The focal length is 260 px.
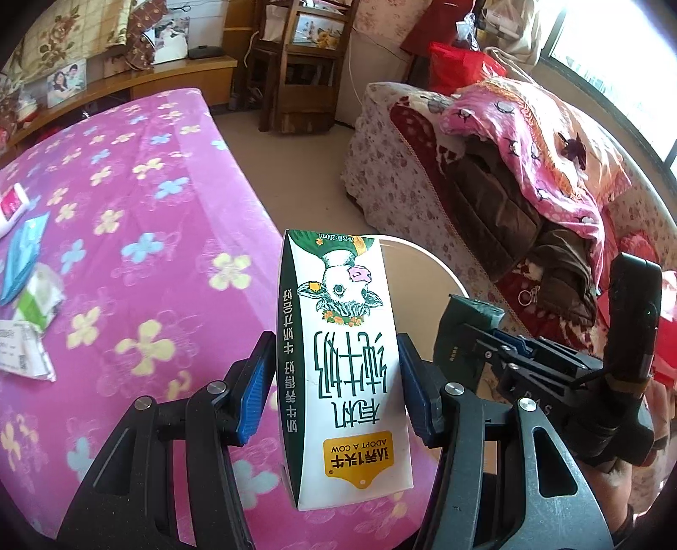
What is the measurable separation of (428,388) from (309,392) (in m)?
0.042

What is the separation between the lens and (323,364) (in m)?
0.092

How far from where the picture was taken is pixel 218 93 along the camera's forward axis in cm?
101.3

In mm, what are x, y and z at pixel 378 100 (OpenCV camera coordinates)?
(132, -536, 656)

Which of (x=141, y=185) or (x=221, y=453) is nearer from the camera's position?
(x=221, y=453)

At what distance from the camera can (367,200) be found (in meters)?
0.915

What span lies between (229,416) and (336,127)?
1.702 meters

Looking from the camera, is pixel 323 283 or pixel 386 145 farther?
pixel 386 145

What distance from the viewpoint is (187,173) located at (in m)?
0.267

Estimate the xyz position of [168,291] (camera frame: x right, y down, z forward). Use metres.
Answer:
(-0.136, 0.012, 0.182)

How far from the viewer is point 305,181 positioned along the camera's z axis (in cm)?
104.1

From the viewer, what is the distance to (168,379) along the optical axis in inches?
5.71

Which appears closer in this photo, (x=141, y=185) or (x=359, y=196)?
(x=141, y=185)

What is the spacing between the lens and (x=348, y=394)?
8.9 cm

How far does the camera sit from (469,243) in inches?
21.21

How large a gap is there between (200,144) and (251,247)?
223 millimetres

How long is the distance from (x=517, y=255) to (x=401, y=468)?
0.544m
